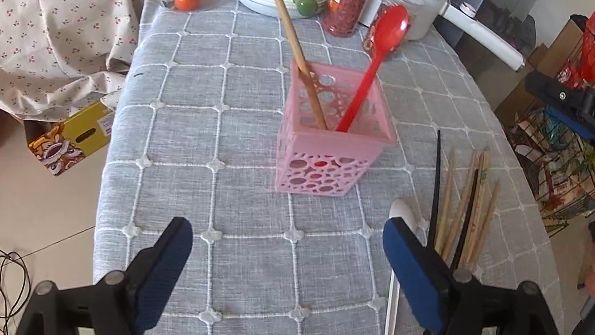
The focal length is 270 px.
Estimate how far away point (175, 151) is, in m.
0.254
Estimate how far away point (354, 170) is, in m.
0.218
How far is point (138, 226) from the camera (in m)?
0.207
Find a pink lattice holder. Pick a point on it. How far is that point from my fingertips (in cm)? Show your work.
Where the fingertips would meet: pixel (286, 219), depth: about 13.1 cm
Pink lattice holder: pixel (321, 163), depth: about 20.9 cm
Ahead = object depth - fingertip depth = 20.9 - 13.1 = 7.8 cm
Right of the fingertips: about 2.8 cm
Down from the fingertips: about -2.4 cm
Distance = sqrt(ahead^2 + right^2 + down^2) = sqrt(7.8^2 + 2.8^2 + (-2.4)^2) = 8.6 cm
